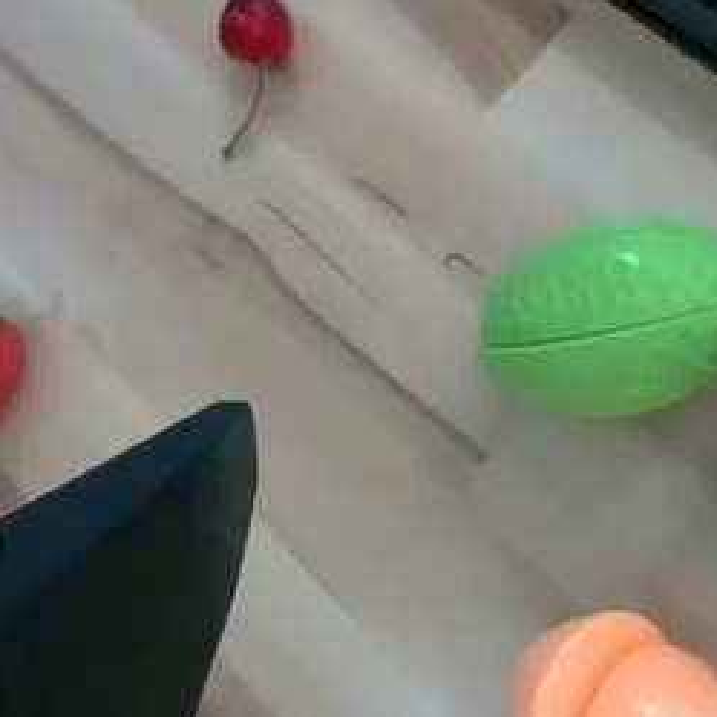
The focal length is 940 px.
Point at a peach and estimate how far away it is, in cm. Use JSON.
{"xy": [632, 704], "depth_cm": 20.3}
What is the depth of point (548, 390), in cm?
23.0
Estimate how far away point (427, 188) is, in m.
0.282
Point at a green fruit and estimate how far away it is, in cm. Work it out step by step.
Position in the image: (632, 315)
Opposite edges: (647, 217), (647, 413)
Apparent span = 413 - 217 = 196 px
Physical span ≈ 4.7 cm
Distance = focal length × physical span / apparent span = 940 × 4.7 / 196 = 22.5 cm
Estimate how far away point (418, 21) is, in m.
0.297
